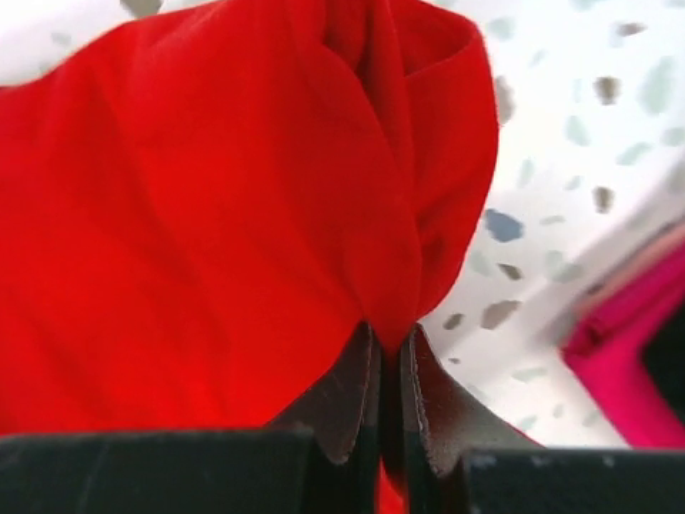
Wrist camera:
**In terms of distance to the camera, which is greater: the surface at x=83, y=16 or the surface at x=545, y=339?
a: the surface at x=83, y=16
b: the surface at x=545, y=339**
b

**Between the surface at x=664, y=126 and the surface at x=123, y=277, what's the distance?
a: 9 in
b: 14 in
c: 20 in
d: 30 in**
a

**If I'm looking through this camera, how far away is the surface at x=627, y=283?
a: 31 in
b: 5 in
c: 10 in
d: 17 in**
c

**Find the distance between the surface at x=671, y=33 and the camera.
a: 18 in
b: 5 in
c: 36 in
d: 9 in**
d

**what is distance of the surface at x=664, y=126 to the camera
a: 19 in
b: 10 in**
b

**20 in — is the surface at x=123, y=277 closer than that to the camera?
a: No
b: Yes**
b

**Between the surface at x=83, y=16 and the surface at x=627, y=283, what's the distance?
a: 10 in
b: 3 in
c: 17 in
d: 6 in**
a

